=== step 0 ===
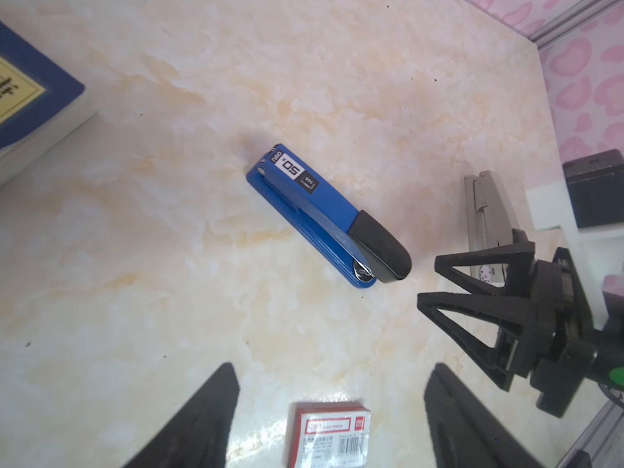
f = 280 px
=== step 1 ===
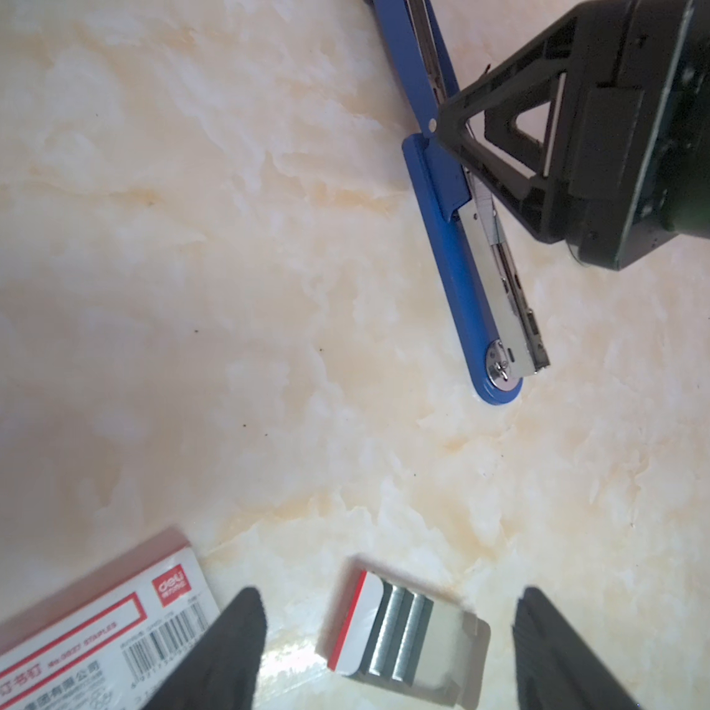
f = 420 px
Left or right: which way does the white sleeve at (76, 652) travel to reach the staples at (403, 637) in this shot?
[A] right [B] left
[A]
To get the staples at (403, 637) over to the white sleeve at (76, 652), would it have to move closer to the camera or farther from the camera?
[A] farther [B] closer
[B]
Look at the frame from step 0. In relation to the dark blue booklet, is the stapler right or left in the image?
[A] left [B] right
[B]
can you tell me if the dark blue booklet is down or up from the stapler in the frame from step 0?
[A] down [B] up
[B]
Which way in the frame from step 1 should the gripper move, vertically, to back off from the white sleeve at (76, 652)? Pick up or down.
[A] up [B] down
[A]
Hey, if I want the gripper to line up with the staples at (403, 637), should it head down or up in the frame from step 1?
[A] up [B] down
[B]
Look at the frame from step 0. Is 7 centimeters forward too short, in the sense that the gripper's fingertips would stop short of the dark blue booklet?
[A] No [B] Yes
[B]
